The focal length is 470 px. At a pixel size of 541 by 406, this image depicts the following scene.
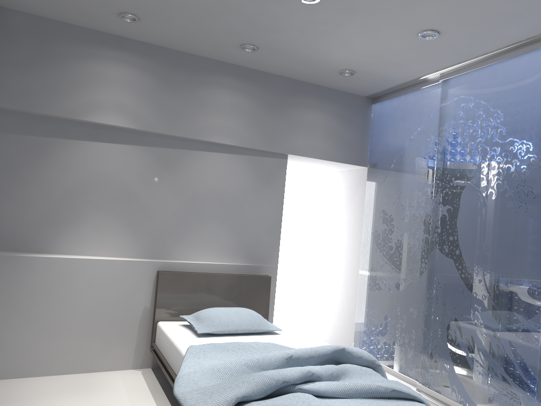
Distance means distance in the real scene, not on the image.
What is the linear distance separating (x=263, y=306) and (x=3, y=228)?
7.31ft

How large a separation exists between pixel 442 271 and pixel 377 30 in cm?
197

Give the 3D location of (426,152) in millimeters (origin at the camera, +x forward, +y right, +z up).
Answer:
(4204, 1396, 453)

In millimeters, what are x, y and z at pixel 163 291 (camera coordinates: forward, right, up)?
(3907, -892, -734)

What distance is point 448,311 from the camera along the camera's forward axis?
148 inches

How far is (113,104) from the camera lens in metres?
3.89

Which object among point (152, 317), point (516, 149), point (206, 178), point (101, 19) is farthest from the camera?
point (206, 178)

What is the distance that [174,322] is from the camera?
386 cm

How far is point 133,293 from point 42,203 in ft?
3.35

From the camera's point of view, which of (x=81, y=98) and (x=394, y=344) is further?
(x=394, y=344)

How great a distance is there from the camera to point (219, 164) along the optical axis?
4351 millimetres

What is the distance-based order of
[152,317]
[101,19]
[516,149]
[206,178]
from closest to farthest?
[516,149] < [101,19] < [152,317] < [206,178]

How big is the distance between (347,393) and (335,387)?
7 centimetres

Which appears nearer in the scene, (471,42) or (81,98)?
(471,42)

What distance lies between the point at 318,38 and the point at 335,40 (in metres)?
0.14

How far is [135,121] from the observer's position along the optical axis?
3969 mm

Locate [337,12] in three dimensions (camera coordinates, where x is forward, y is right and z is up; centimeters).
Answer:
(315, 45, 128)

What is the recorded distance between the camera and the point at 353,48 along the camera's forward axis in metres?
3.73

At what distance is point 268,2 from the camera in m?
3.09

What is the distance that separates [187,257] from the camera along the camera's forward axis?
4.22m

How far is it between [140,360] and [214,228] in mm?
1287

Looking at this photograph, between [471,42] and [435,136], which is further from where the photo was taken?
[435,136]

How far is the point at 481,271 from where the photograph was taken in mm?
3502
